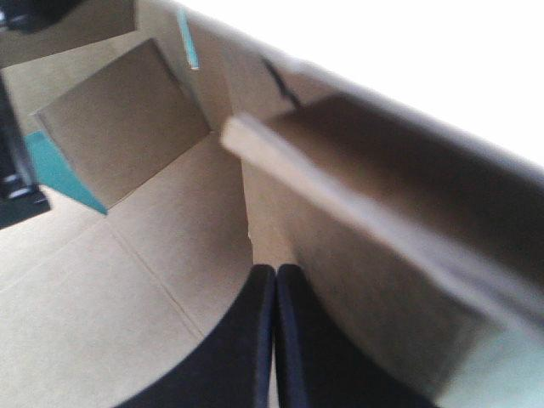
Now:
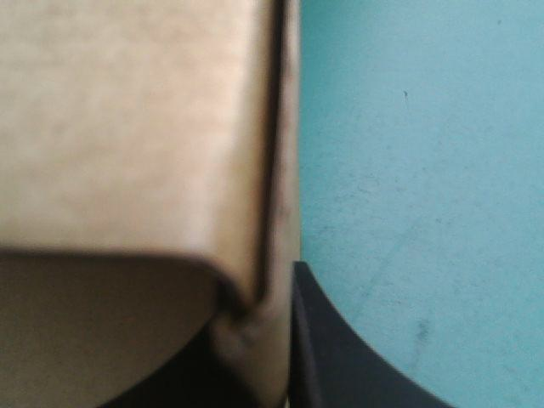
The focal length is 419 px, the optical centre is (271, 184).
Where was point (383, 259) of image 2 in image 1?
out of view
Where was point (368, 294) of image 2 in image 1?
out of view
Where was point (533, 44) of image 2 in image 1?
out of view
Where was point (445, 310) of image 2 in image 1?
out of view
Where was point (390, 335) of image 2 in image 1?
out of view
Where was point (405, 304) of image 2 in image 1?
out of view
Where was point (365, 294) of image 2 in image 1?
out of view
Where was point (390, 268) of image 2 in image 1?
out of view
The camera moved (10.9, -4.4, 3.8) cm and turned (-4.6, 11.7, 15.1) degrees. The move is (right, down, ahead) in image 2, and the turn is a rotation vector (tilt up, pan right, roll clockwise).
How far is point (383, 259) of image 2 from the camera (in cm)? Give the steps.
Same point in image 1: out of view, so can't triangulate
Estimated depth ≈ 20.9 cm
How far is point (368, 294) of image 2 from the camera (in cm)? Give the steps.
Same point in image 1: out of view, so can't triangulate
Estimated depth ≈ 20.3 cm
